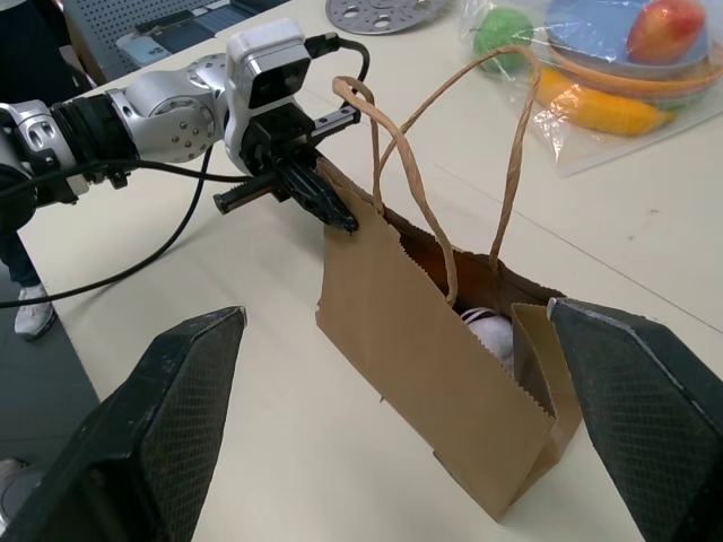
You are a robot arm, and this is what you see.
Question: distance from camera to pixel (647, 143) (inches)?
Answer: 18.2 in

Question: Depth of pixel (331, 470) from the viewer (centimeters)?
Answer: 29.3 cm

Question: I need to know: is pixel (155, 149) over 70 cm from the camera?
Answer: no

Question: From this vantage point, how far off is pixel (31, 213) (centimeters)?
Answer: 28.8 cm

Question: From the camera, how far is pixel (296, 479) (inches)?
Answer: 11.5 in

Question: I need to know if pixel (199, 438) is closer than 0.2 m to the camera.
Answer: yes

